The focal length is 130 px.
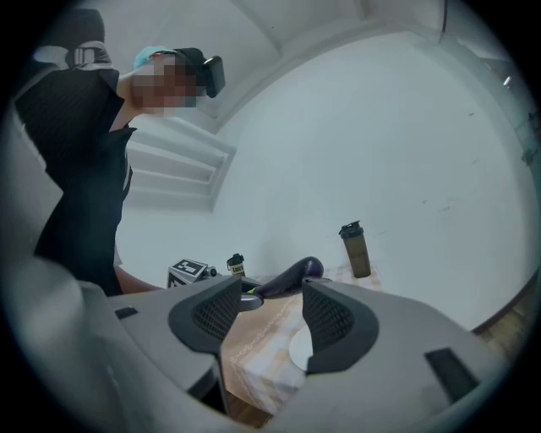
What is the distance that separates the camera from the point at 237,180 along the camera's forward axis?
3.550ft

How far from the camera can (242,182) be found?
1.05 m

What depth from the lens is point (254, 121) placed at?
1.00m

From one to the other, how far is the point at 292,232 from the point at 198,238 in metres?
0.91

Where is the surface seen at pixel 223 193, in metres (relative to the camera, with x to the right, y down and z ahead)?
(-0.469, -0.214, 1.192)

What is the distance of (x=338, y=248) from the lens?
2.079 feet

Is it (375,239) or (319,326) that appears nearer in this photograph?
(319,326)

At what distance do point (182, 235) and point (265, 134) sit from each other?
1.13m

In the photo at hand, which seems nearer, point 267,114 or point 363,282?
point 363,282

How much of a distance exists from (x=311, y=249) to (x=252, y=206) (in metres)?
0.54

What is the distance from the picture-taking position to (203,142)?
901mm

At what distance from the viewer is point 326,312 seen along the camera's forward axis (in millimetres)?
70

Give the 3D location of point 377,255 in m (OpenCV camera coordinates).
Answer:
(0.536, 0.206, 0.520)

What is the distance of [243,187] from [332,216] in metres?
0.72

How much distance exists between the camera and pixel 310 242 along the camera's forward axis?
0.72m

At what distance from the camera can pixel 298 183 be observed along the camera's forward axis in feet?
2.53

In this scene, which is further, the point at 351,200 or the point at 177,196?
the point at 177,196

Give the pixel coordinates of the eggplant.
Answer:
(288,277)
